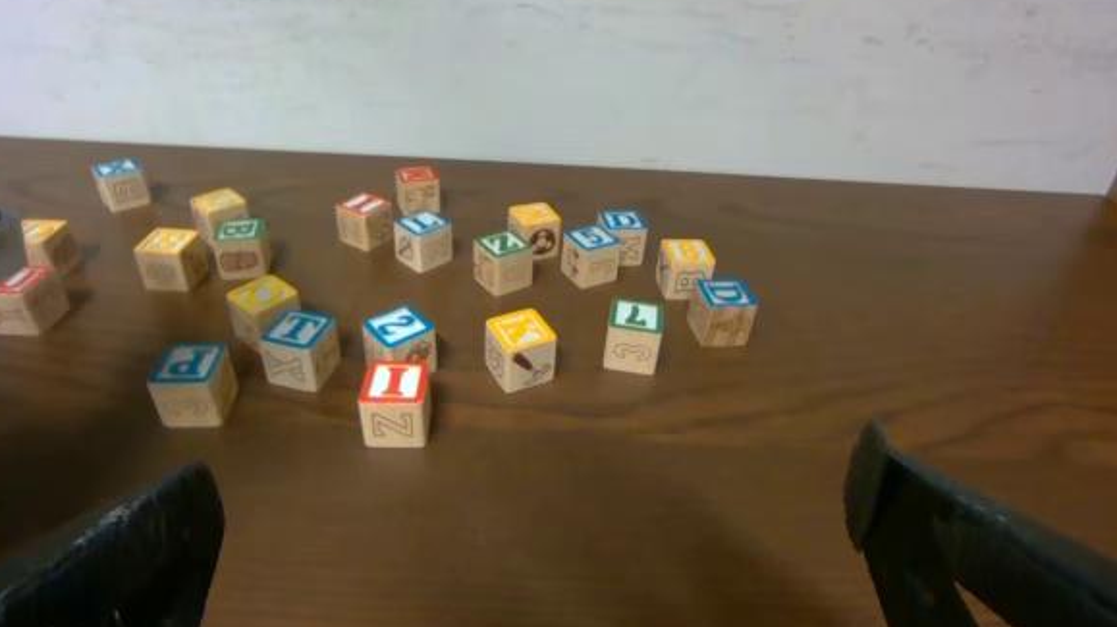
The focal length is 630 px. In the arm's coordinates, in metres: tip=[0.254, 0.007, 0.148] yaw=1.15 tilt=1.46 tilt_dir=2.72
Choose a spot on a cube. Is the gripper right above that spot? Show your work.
Cube: at (191, 382)
Where the gripper would land: below the picture
Offset right in the picture ~ -0.155 m
Offset up in the picture ~ 0.163 m
Picture right, in the arm's axes = (cos(yaw), sin(yaw)) = (cos(1.15), sin(1.15)) = (0.408, 0.913)
Picture up, in the arm's axes = (-sin(yaw), cos(yaw)) = (-0.913, 0.408)
Move = offset right * picture right + offset up * picture up = -0.155 * (0.408, 0.913) + 0.163 * (-0.913, 0.408) = (-0.212, -0.075) m
Goal = tip + move = (0.254, 0.007) + (-0.212, -0.075) = (0.042, -0.068) m
Length of the move = sqrt((-0.212)**2 + (-0.075)**2) = 0.225 m
Lined up (within 0.02 m)? 0.225 >= 0.02, so no
